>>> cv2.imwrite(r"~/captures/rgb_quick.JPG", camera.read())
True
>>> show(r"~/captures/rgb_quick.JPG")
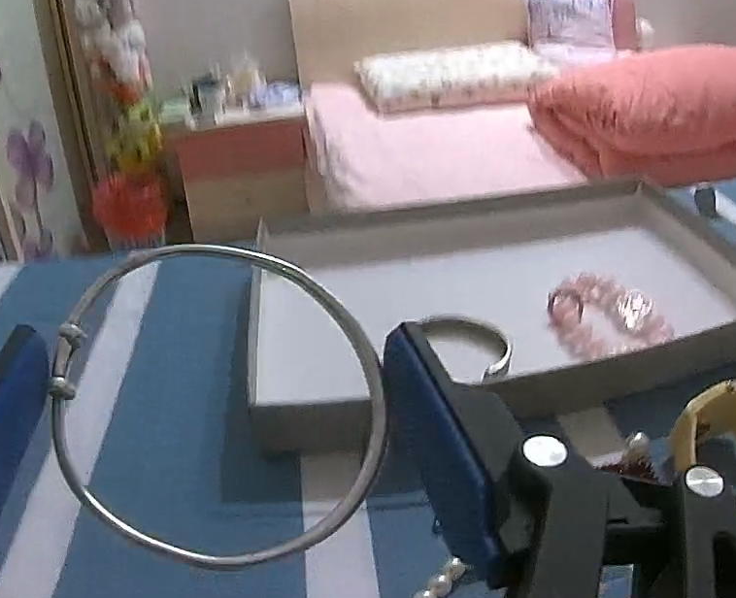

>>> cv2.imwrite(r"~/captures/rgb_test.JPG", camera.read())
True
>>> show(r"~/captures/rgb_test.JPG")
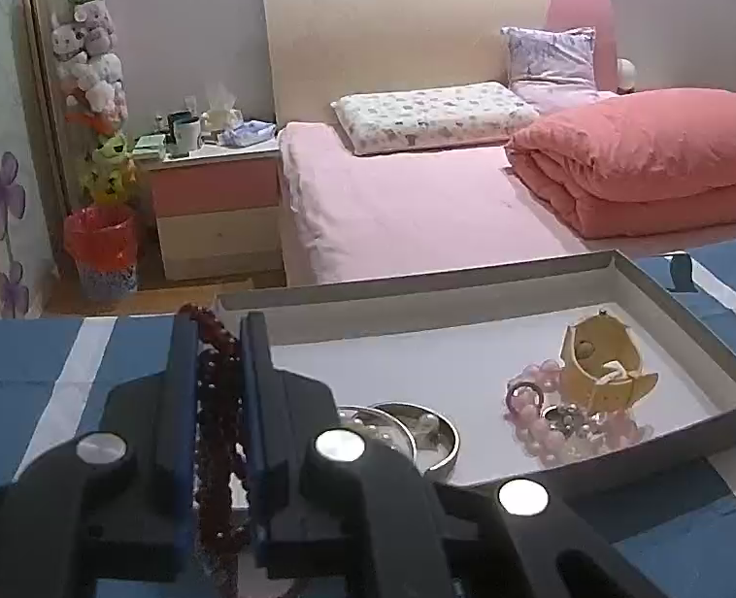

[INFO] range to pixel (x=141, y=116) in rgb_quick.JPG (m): 1.9
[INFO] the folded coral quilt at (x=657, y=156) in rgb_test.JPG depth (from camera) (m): 1.2
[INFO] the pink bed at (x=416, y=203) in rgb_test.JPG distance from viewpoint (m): 1.5
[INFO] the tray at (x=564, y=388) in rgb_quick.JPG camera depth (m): 0.3
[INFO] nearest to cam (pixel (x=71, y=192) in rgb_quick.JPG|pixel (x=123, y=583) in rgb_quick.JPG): pixel (x=123, y=583) in rgb_quick.JPG
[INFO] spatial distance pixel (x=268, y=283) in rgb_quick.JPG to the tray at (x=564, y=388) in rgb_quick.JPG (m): 0.2
